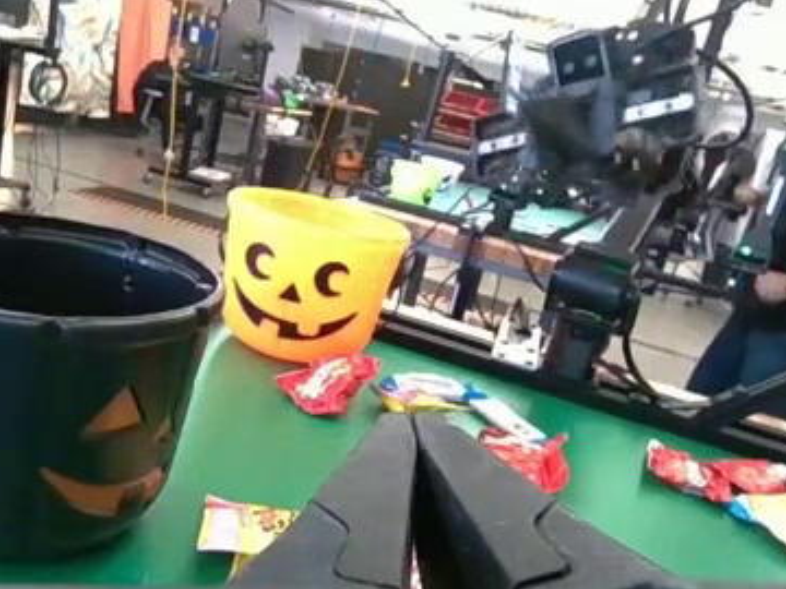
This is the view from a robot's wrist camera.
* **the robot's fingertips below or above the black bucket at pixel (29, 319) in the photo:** below
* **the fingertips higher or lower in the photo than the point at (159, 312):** lower
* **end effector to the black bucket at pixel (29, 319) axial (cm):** 15.4
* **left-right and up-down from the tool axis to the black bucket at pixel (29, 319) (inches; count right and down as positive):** [-5.2, 1.3]
